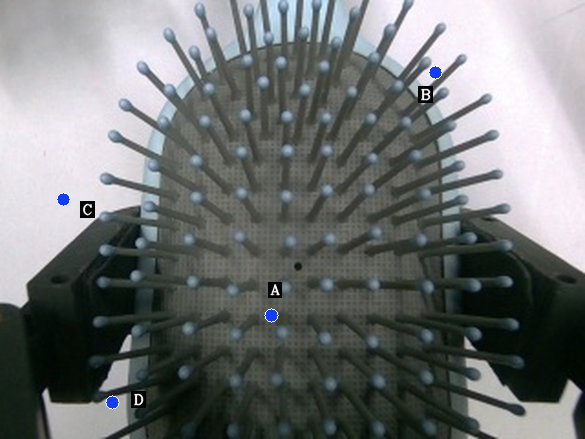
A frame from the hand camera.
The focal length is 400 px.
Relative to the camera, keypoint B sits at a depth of 15.9 centimeters.
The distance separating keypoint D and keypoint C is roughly 7.4 centimeters.
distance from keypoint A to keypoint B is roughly 12.6 centimeters
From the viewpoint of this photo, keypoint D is 13.1 centimeters away.
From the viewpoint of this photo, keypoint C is 13.9 centimeters away.
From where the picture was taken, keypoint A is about 8.0 centimeters away.
